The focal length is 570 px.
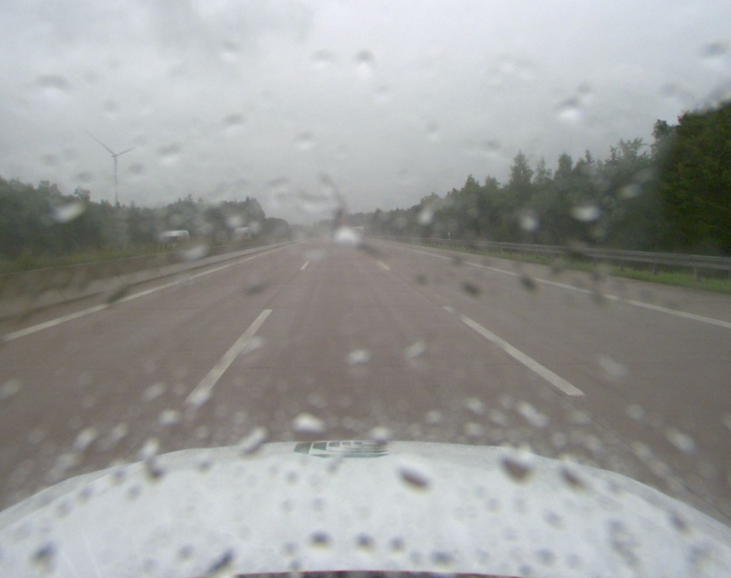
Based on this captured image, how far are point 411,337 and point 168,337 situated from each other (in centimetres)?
357

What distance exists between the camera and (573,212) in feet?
194

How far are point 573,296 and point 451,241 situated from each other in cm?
3510

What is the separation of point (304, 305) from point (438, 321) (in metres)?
3.21

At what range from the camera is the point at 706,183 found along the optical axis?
36.5m

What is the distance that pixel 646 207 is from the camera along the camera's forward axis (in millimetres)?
47521

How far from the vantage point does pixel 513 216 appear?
7267 cm

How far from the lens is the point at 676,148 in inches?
1649

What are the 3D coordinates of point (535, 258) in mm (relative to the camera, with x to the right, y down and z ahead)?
(7606, -1436, 26323)

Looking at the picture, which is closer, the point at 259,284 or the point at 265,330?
the point at 265,330

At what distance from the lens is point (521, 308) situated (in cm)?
1102

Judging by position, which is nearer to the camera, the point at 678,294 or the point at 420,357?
the point at 420,357

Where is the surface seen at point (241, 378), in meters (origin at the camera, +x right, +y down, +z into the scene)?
(-1.33, 0.92, 6.06)

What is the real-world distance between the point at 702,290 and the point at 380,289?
25.3ft

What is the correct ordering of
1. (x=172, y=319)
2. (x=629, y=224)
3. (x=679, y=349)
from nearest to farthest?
(x=679, y=349), (x=172, y=319), (x=629, y=224)

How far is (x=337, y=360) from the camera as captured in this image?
266 inches

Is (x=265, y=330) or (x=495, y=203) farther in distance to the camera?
(x=495, y=203)

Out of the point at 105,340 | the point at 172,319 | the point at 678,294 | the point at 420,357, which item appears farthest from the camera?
the point at 678,294

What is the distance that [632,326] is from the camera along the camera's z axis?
892 centimetres

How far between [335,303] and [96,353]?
18.0 ft

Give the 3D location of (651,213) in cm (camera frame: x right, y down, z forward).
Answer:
(2317, -621, 4745)

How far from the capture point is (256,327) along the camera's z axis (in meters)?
9.14

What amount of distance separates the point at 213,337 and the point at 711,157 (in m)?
36.4
